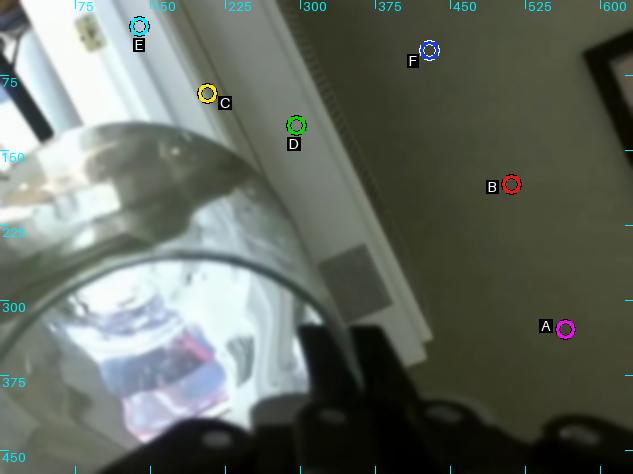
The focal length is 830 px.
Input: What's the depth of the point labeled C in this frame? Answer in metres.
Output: 1.19 m
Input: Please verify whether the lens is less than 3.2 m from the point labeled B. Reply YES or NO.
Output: YES
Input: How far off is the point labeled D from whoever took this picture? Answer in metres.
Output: 1.27 m
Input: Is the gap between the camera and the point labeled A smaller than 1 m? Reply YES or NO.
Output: NO
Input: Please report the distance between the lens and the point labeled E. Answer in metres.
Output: 1.14 m
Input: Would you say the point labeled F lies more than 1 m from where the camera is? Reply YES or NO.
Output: YES
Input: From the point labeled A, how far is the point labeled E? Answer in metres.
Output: 1.22 m
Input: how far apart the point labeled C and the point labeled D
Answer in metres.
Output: 0.15 m
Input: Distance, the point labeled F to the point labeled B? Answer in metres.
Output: 0.33 m
